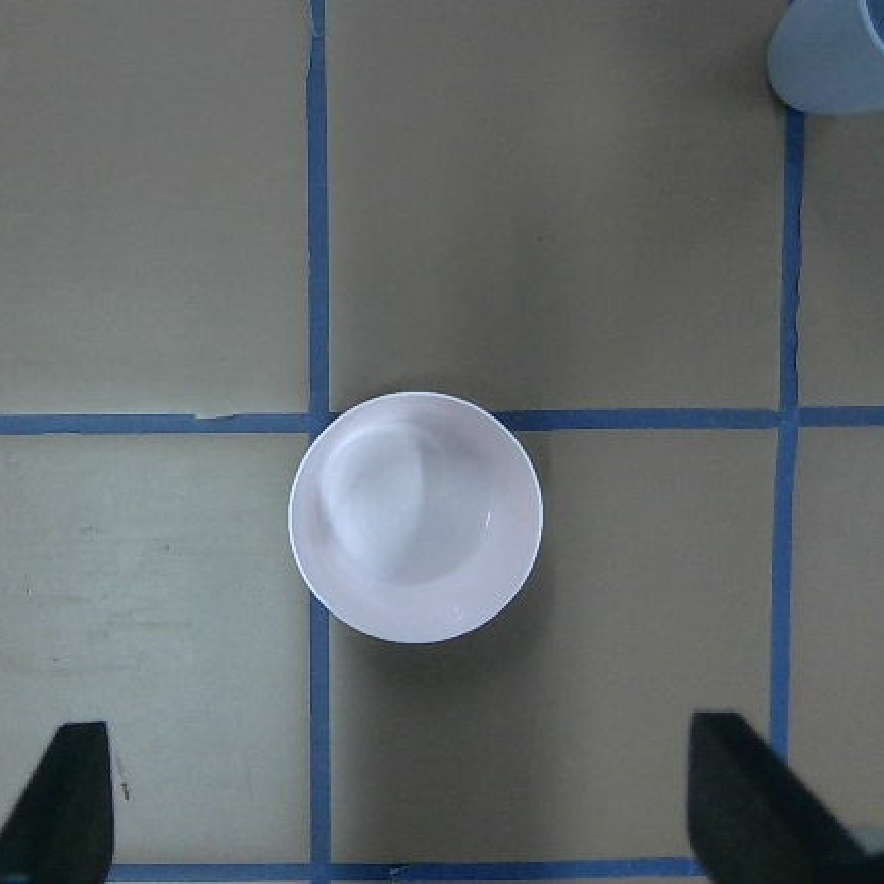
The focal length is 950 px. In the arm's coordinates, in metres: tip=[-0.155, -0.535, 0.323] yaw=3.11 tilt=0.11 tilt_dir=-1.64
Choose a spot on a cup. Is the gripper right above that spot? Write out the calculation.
Cup: pixel (870, 37)
Spot straight below the gripper: (347, 506)
Error right in the image ≈ 0.209 m
Error up in the image ≈ 0.196 m
Image right, in the arm's axes = (cos(yaw), sin(yaw)) = (cos(3.11), sin(3.11)) = (-1.000, 0.032)
Image up, in the arm's axes = (-sin(yaw), cos(yaw)) = (-0.032, -1.000)
Move = error right × image right + error up × image up = 0.209 × (-1.000, 0.032) + 0.196 × (-0.032, -1.000) = (-0.215, -0.189) m
New position = tip + move = (-0.155, -0.535) + (-0.215, -0.189) = (-0.370, -0.724) m
Distance to move = √((-0.215)² + (-0.189)²) = 0.286 m
Lined up (within 0.02 m)? 0.286 ≥ 0.02, so no
